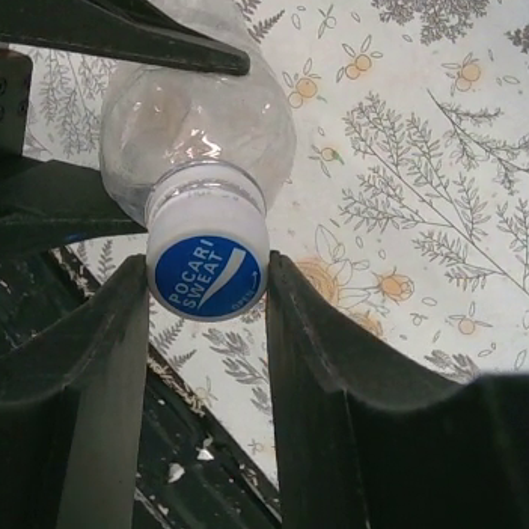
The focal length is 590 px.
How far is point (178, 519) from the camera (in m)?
0.423
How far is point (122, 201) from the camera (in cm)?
18.3
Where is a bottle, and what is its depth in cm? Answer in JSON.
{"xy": [196, 146], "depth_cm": 16.5}
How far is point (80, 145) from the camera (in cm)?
41.3
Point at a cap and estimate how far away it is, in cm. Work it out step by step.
Location: (207, 253)
Edges: (207, 163), (207, 320)
Apparent span = 320 - 163 = 157 px
Physical span ≈ 3.9 cm
Distance = focal length · physical span / apparent span = 590 · 3.9 / 157 = 14.7 cm
